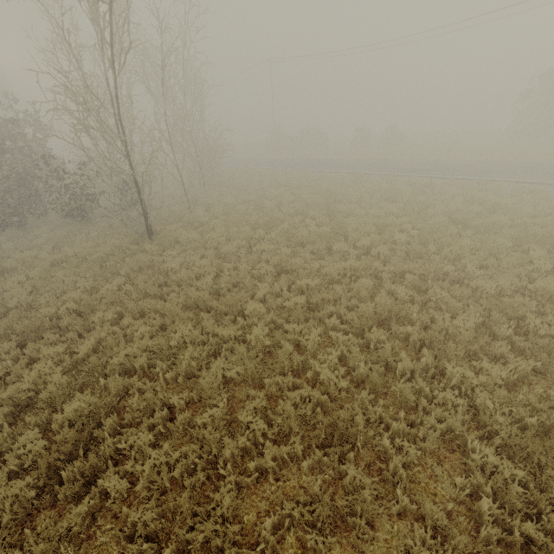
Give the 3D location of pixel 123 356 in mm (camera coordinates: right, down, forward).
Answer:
(-3343, 1723, 6027)

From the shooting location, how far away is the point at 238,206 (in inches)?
651

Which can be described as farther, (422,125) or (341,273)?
(422,125)

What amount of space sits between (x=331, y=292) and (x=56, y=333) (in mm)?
7722

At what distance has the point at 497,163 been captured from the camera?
809 inches

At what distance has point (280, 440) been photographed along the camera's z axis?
15.4ft

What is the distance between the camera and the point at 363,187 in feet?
61.2

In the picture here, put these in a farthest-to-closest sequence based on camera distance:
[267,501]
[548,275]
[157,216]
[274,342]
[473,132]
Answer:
[473,132] → [157,216] → [548,275] → [274,342] → [267,501]

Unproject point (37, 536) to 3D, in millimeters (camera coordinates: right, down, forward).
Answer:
(-3082, 3338, 3566)

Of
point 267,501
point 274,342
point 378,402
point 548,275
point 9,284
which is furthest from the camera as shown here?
point 9,284

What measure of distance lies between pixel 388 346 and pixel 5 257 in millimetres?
15714

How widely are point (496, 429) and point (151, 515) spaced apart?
523cm

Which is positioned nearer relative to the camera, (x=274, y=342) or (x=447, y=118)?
(x=274, y=342)

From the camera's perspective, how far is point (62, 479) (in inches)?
172

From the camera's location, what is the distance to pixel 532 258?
855cm

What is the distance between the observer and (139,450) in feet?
14.4

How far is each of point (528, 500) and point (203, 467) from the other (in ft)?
14.3

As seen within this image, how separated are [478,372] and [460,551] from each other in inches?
129

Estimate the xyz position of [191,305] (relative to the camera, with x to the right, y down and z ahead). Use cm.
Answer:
(-254, 86, 826)

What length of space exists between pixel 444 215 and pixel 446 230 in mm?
2495

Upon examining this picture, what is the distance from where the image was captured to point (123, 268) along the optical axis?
10.0 m

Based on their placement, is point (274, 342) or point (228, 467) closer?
point (228, 467)
